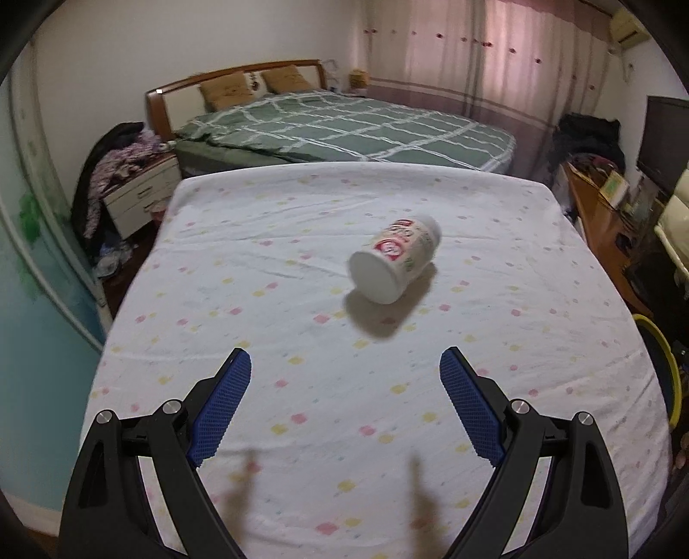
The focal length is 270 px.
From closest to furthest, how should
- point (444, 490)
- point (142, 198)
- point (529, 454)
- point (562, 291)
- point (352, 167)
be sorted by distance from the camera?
point (529, 454) → point (444, 490) → point (562, 291) → point (352, 167) → point (142, 198)

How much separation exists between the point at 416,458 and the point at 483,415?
89 millimetres

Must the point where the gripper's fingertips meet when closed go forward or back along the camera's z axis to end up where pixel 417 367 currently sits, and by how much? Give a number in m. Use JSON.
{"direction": "forward", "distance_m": 0.045}

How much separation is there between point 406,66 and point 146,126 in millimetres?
2762

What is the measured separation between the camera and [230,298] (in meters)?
0.22

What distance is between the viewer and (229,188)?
0.33m

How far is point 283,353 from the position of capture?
183 mm

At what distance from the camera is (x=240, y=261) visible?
0.25 m

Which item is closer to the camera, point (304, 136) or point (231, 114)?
point (304, 136)

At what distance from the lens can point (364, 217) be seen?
0.980 ft

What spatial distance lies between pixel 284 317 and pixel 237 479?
0.13 metres

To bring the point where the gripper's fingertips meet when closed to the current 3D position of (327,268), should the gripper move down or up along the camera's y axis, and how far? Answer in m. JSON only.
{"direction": "up", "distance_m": 0.048}

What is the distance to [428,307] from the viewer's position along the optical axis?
0.692 feet

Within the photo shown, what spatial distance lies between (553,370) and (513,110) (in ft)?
9.77

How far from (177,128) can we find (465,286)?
2.30 meters

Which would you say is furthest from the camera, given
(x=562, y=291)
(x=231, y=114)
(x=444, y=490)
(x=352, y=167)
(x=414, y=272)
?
(x=231, y=114)

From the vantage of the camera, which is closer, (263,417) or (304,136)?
(263,417)

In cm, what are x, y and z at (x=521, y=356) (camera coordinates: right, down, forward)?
(14.6, 6.0, 17.4)

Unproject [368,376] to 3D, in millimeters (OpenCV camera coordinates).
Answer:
(18, 63, 171)

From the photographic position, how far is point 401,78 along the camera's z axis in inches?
93.43

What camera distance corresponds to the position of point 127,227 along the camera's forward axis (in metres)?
1.35

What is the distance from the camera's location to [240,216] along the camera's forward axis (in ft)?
1.00

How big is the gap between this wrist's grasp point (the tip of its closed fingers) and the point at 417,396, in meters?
0.07

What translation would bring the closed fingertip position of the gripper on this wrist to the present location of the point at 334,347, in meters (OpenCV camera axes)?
(-0.005, 0.012, 0.056)

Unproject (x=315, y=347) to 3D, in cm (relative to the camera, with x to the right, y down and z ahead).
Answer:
(-1.9, 4.6, 18.7)

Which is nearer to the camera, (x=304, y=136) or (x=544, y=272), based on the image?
(x=544, y=272)

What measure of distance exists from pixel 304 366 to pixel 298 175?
263mm
